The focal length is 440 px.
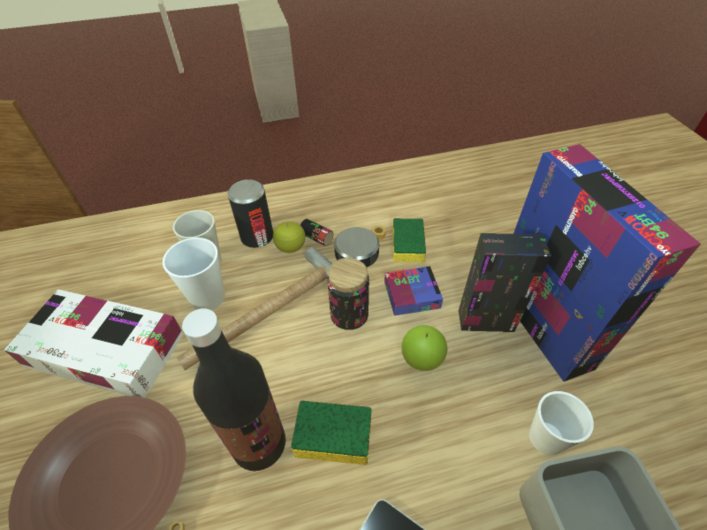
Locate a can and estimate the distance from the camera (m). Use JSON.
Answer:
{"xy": [357, 245], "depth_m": 0.820}

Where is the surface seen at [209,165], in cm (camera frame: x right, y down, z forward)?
(-81.9, -56.7, 251.8)

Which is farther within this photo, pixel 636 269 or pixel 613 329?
pixel 613 329

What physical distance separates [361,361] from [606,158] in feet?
2.594

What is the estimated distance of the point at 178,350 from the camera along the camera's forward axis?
0.718m

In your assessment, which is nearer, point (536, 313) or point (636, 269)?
point (636, 269)

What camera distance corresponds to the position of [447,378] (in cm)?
67.9

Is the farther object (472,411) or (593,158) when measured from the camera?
(472,411)

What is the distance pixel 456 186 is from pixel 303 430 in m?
0.631

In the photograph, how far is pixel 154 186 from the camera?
94.44 inches

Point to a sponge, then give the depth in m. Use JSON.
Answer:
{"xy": [332, 432], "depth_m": 0.587}

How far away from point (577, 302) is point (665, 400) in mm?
225

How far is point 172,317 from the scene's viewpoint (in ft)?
2.283

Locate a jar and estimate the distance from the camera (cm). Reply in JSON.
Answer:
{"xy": [348, 293], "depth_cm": 66.2}

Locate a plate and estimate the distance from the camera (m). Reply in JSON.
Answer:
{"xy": [102, 470], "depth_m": 0.593}

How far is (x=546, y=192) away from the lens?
1.957ft

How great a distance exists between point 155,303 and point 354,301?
0.367 m

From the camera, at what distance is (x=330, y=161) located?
253.2 cm

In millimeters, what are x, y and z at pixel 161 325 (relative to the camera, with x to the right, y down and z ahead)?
(-298, 94, 685)

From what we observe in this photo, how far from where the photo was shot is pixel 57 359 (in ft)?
2.124

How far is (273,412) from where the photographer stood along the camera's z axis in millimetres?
533
